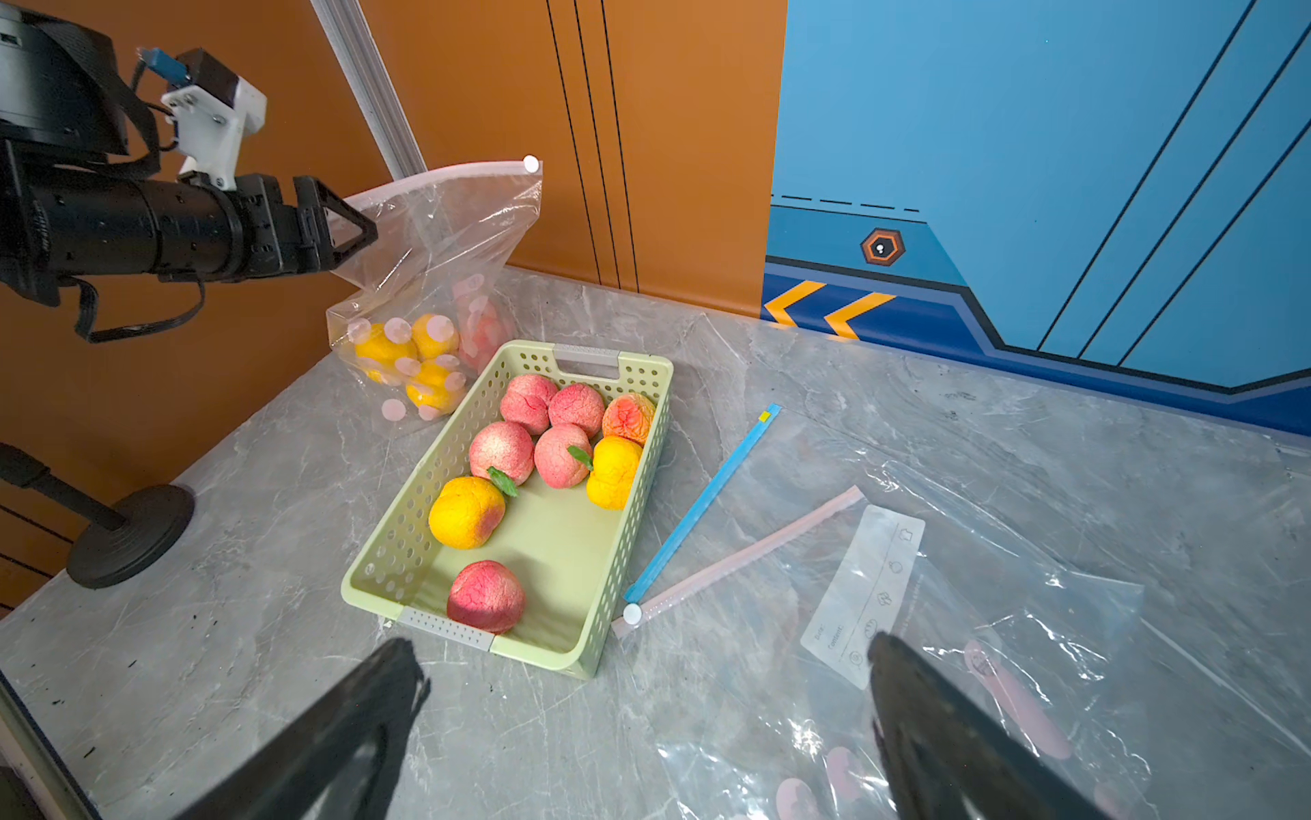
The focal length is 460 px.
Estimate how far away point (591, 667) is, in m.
0.36
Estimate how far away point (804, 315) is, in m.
0.64
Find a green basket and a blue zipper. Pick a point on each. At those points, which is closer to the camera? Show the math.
Green basket: at (539, 656), depth ≈ 31.1 cm
Blue zipper: at (701, 507), depth ≈ 46.4 cm
Compare the depths: 31.1 < 46.4
Closer: green basket
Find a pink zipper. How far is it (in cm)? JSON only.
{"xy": [744, 553], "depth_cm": 42.8}
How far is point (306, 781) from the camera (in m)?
0.07
